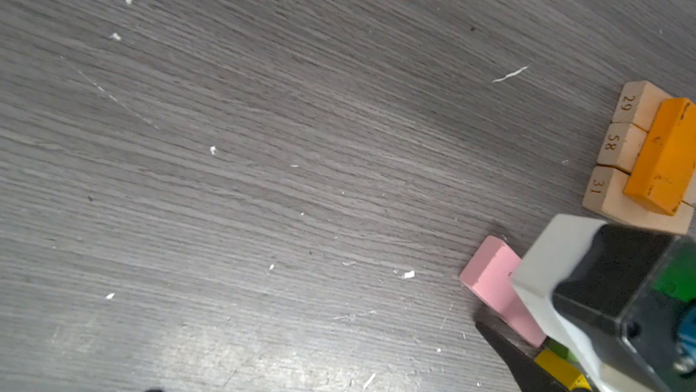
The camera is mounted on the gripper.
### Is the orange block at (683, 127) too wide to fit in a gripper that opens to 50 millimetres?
nope

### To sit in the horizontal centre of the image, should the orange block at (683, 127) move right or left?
left

